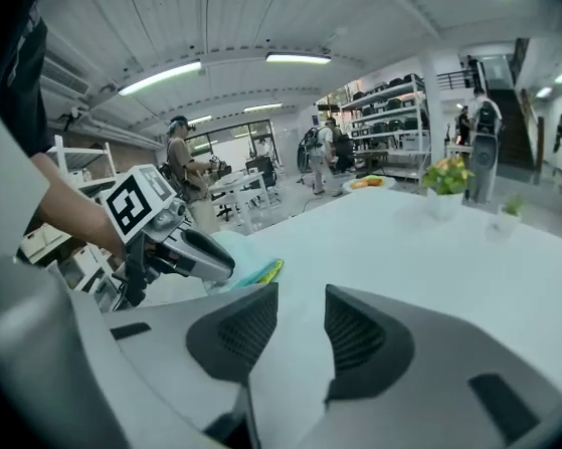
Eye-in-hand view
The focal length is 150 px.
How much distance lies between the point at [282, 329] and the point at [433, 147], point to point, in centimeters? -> 357.2 cm
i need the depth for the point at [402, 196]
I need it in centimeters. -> 41.0 cm
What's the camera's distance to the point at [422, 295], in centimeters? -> 14.6 cm
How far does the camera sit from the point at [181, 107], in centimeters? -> 302.1 cm
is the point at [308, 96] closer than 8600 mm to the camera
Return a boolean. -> true
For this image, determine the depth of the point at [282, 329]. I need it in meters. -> 0.182 m
